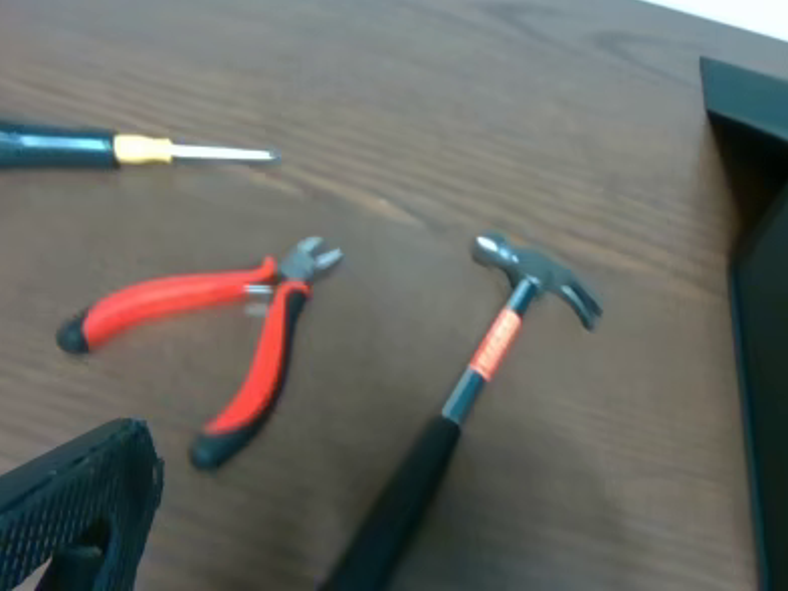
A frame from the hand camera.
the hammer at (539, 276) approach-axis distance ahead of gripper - 19.1 centimeters
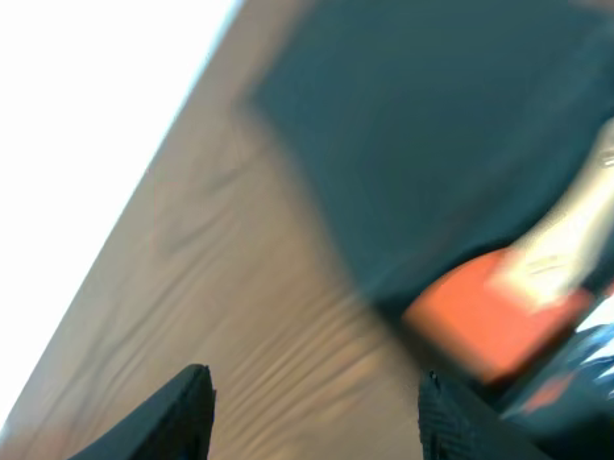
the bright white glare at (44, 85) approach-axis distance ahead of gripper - 33.2 centimeters
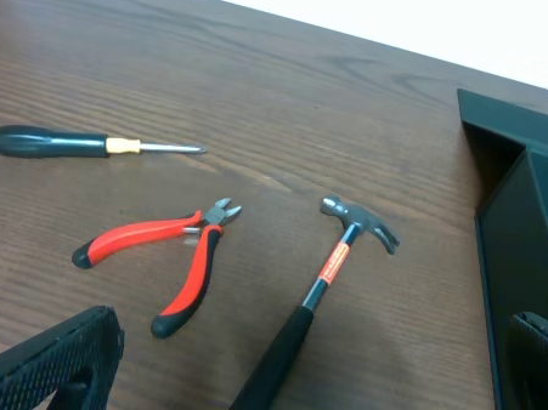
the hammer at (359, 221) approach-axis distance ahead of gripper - 19.0 centimeters
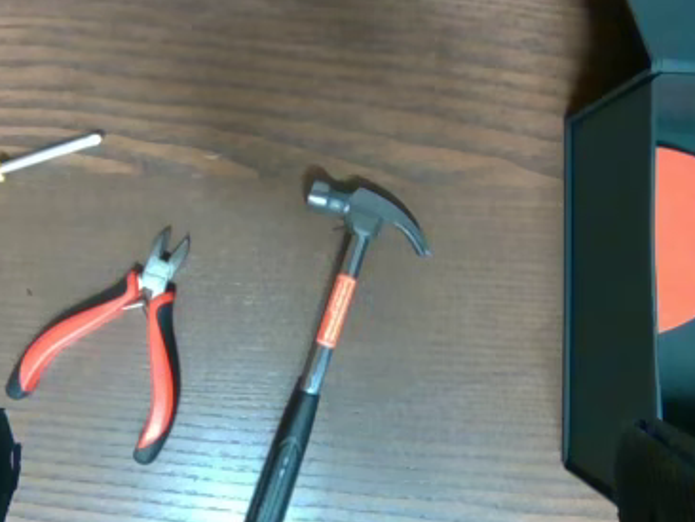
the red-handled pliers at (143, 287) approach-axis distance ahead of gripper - 18.7 centimeters
